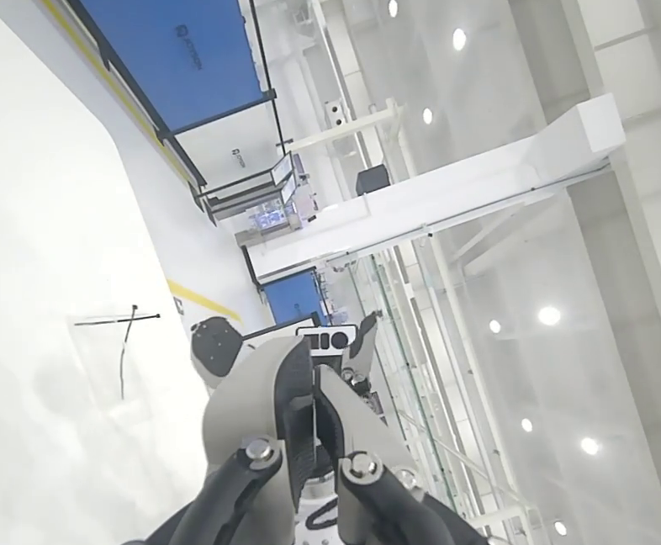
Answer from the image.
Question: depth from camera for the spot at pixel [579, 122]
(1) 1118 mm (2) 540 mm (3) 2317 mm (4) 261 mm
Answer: 3

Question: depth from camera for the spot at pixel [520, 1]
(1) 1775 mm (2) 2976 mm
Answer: 2

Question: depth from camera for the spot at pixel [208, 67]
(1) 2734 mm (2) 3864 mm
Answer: 1

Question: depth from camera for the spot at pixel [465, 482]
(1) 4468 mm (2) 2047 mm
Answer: 1

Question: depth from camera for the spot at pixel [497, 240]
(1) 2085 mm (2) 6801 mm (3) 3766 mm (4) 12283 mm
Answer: 3

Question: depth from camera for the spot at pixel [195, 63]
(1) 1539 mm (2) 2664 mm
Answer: 2

